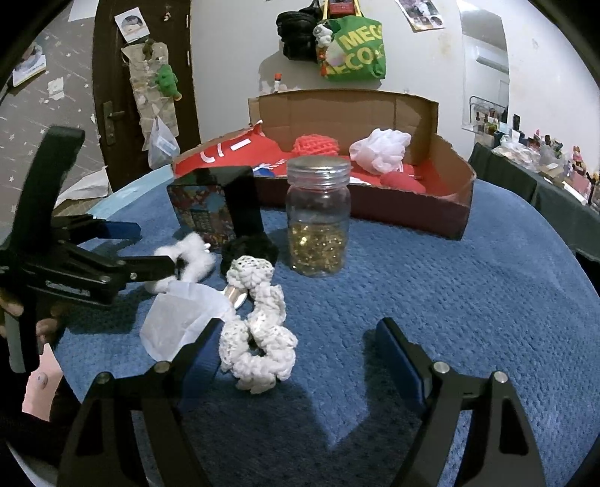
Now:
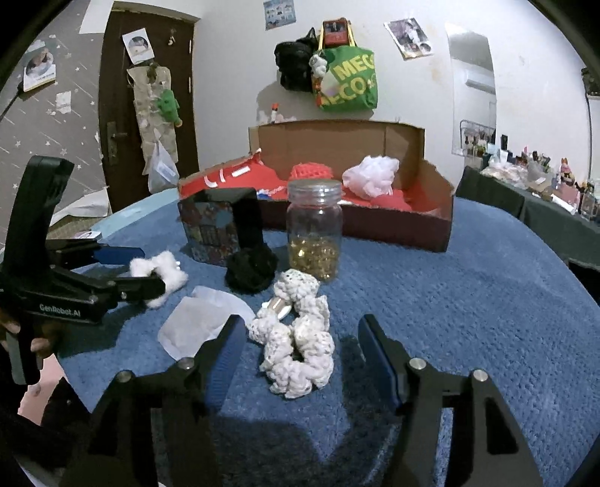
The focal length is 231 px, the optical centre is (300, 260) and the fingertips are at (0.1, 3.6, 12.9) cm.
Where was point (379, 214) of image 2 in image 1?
[391, 196]
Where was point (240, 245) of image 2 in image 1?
[235, 232]
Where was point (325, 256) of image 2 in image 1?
[330, 246]
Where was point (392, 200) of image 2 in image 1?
[403, 178]
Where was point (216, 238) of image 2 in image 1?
[209, 224]
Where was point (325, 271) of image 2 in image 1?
[330, 261]
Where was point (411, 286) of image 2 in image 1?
[423, 280]
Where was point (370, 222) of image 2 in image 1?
[381, 204]
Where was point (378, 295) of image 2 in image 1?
[387, 289]
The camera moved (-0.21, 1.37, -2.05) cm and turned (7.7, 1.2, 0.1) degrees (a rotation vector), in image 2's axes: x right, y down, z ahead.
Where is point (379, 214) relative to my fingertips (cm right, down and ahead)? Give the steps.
Match in image 1: (391, 196)
Lens distortion: too large to triangulate
Estimated depth ≈ 21.1 cm
Right of the camera ≈ 7.6 cm
Down from the camera ≈ -4.4 cm
Offset = (right, down, depth) - fingertips = (7.6, -4.4, 21.1) - (0.1, 3.6, 12.9) = (7.5, -8.0, 8.2) cm
Would closing now pinch that exact spot? no
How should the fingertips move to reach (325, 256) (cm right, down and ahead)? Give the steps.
Match in image 1: (330, 246)
Lens distortion: small
With the camera's turn undone = (330, 246) rotated by (-7.7, -1.2, -0.1) degrees = (325, 277)
Shift in y = 277 - 256 = 21 px
Pixels from centre = 277 - 260 = 17 px
Depth = (focal length · move down - pixels from centre · move ahead) / shift = (231 · 1.37 - 17 · (-2.05)) / 21 = (316.47 - (-34.85)) / 21 = 351.32 / 21 = 16.7 cm
Right of the camera = (x - centre x) · depth / focal length = (325 - 300) · 16.7 / 231 = 1.8 cm
Down from the camera = (y - centre y) · depth / focal length = (256 - 260) · 16.7 / 231 = -0.3 cm
Offset = (right, down, depth) - fingertips = (1.8, -0.3, 16.7) - (0.1, 3.6, 12.9) = (1.7, -3.9, 3.8) cm
Would closing now pinch that exact spot? no
